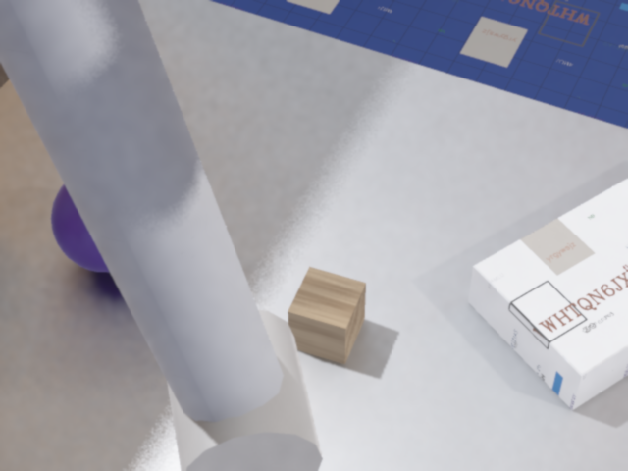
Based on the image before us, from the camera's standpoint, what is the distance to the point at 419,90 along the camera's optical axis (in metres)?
0.94

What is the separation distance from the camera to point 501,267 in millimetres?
783

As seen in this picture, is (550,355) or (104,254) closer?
(104,254)

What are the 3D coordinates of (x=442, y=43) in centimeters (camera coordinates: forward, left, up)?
(215.0, -21.0, 31.5)

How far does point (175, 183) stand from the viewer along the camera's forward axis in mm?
425

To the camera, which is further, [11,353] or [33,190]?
[33,190]

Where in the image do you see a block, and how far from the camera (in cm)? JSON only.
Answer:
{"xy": [327, 314], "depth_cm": 76.2}

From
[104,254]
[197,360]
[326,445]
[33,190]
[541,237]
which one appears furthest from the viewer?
[33,190]

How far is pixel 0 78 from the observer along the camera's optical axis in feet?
3.32

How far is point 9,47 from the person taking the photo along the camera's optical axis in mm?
370

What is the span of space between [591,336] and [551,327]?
0.89 inches

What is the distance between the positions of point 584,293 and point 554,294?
0.057ft

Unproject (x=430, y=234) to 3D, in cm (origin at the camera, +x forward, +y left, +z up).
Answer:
(84.8, -7.5, 0.1)

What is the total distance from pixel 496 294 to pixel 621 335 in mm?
76

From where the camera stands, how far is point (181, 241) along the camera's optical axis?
442 millimetres

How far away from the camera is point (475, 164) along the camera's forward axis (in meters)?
0.89

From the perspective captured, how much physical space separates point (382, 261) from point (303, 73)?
7.22 inches

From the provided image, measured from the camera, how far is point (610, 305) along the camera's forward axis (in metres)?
0.76
